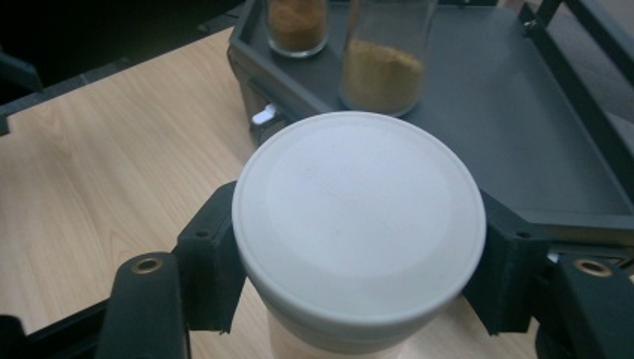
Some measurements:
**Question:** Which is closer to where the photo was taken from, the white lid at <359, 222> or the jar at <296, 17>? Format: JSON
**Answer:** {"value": "white lid"}

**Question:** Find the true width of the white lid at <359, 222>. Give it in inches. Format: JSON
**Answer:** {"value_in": 2.3}

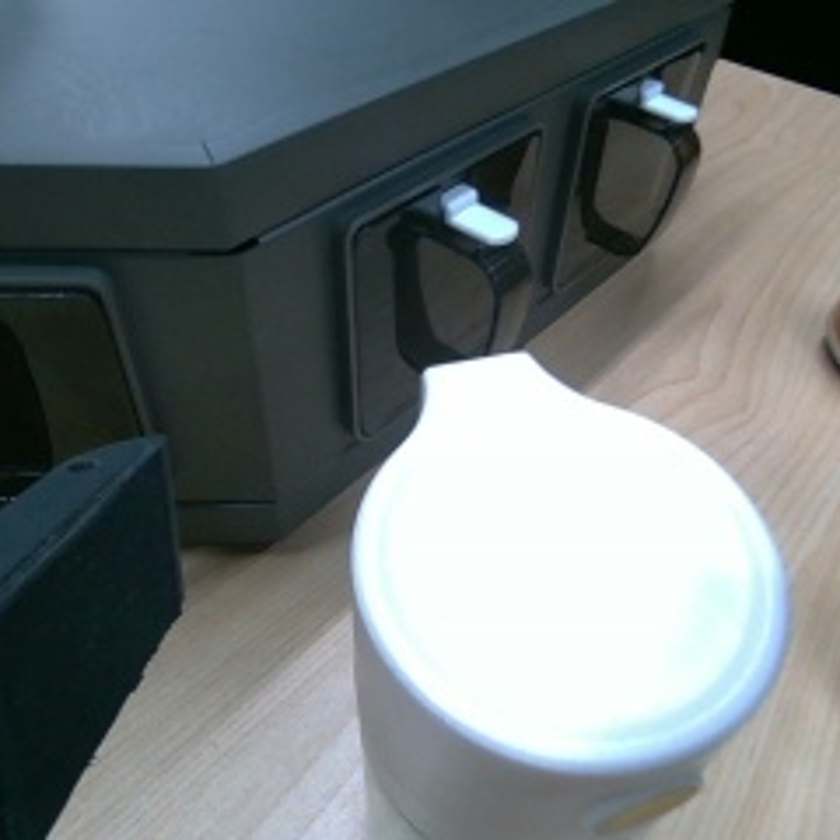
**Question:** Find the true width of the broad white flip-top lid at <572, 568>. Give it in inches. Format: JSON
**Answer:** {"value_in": 2.8}

